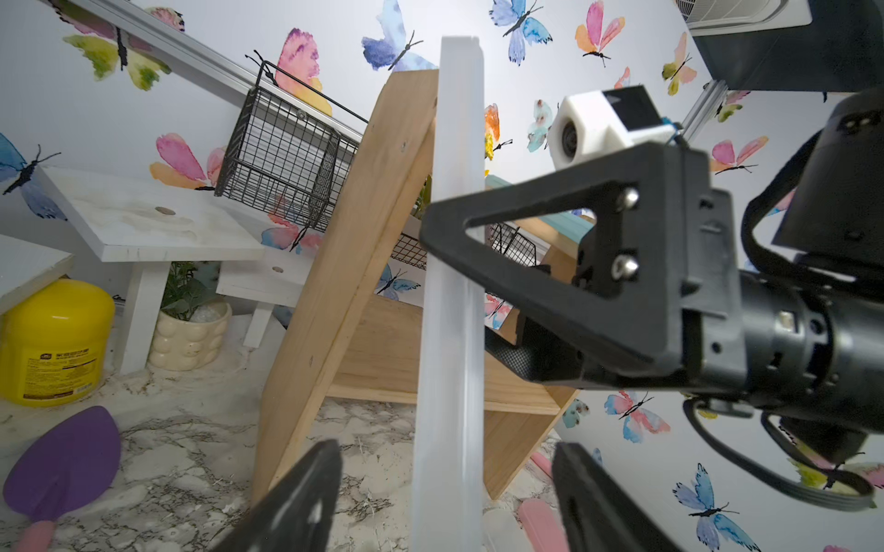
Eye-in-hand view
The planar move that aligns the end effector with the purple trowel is thirty-seven centimetres to the left and twenty centimetres down.
